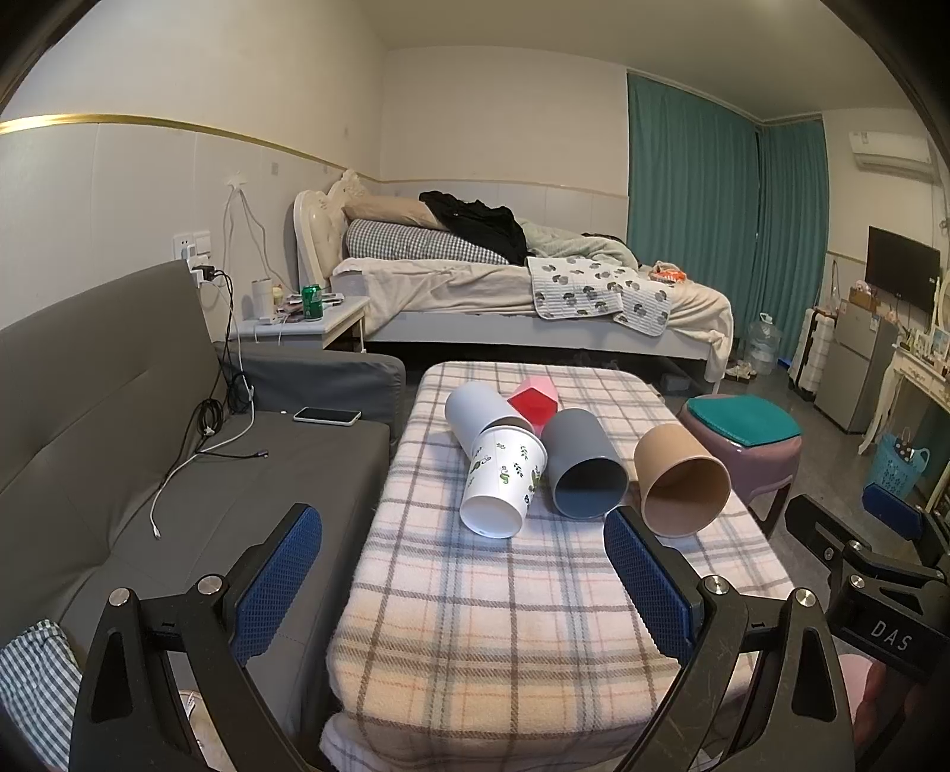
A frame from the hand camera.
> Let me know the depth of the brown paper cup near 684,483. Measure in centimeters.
approximately 32.5 centimeters
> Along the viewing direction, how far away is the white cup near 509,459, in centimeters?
approximately 29.6 centimeters
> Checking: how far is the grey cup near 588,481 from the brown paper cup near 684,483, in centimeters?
approximately 10.7 centimeters
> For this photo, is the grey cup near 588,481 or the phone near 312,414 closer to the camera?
the grey cup
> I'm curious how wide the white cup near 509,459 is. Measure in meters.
approximately 0.057 meters
